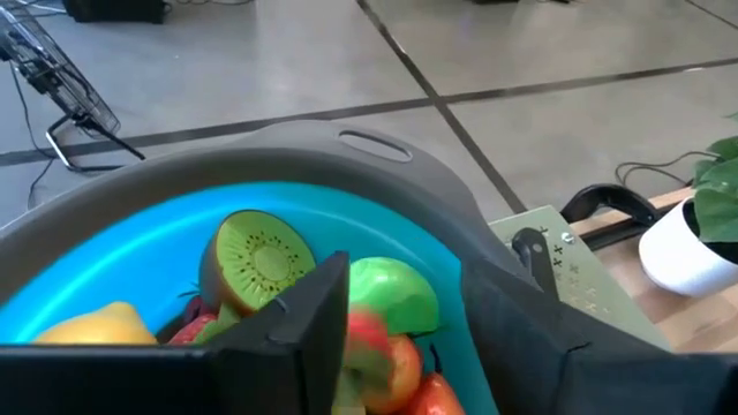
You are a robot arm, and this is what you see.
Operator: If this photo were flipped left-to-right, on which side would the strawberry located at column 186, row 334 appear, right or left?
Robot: right
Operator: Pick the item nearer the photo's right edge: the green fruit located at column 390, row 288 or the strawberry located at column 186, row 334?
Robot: the green fruit
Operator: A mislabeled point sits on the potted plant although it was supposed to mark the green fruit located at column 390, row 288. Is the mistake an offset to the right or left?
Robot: right
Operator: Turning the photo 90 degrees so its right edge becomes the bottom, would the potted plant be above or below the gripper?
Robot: below
